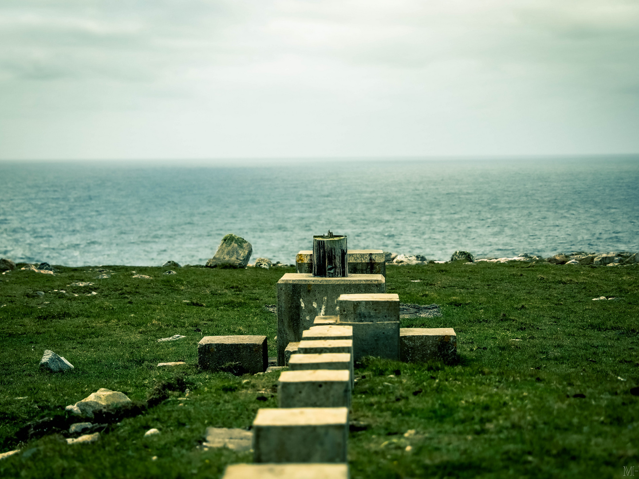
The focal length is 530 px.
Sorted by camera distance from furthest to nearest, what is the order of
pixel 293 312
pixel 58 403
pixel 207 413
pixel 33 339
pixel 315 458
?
pixel 33 339 → pixel 293 312 → pixel 58 403 → pixel 207 413 → pixel 315 458

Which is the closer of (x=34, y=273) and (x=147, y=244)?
(x=34, y=273)

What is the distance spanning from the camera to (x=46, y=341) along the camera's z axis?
595 inches

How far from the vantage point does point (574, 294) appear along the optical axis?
773 inches

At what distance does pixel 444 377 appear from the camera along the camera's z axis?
28.8ft

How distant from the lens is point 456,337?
35.2 feet

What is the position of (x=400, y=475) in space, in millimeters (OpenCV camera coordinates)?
(788, 2300, 5157)

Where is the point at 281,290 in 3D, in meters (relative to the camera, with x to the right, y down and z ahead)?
(-0.89, 1.20, 12.41)

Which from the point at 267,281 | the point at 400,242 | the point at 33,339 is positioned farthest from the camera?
the point at 400,242

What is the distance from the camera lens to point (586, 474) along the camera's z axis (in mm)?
5061

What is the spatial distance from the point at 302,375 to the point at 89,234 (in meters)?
73.3

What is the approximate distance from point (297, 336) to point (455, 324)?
566cm

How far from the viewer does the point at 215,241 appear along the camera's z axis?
214 feet

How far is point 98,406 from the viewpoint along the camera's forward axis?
8.90 meters

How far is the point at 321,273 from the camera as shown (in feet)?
41.8

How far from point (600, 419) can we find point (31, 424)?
846cm

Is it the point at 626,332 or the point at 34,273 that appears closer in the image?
the point at 626,332

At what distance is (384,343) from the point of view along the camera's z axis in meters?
10.2

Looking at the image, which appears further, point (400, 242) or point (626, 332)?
point (400, 242)

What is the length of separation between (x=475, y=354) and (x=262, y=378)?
502cm

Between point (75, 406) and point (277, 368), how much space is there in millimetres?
4016

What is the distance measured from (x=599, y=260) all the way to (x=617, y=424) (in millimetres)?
27681

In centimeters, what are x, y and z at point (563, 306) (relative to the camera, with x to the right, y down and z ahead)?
(816, 223, 1771)
